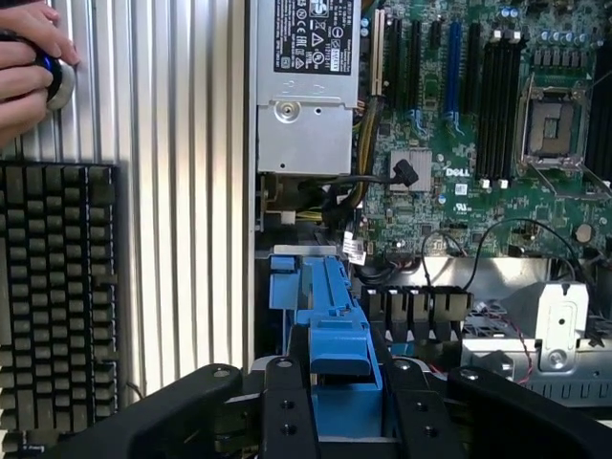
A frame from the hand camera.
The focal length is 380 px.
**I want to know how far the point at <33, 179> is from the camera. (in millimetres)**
Roughly 375 millimetres.

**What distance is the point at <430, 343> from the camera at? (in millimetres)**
348 millimetres or so.

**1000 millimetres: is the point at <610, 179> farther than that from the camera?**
Nope

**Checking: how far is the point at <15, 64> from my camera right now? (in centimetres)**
It's 33.5 centimetres away.

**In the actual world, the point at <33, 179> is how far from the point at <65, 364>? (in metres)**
Best guess: 0.196 metres.

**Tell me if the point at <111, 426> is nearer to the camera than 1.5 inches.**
Nope

